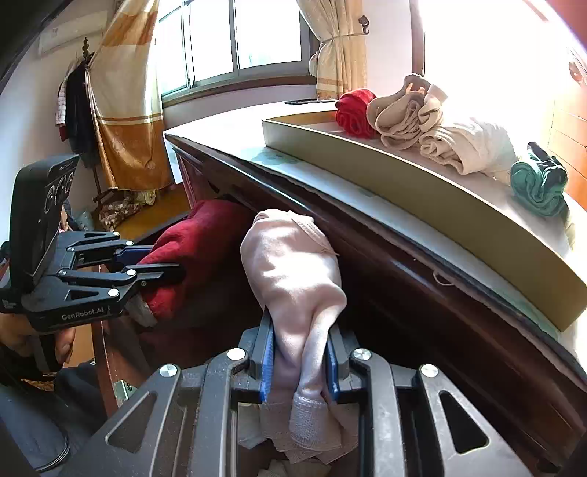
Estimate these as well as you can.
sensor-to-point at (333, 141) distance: 16.2 centimetres.
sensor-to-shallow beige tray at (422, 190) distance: 11.8 centimetres.
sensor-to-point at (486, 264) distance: 9.6 centimetres.
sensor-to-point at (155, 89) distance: 143.6 centimetres.
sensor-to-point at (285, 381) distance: 9.1 centimetres.
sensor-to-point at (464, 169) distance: 15.8 centimetres.
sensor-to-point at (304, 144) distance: 19.6 centimetres.
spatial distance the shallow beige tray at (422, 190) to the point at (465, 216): 3.1 centimetres.
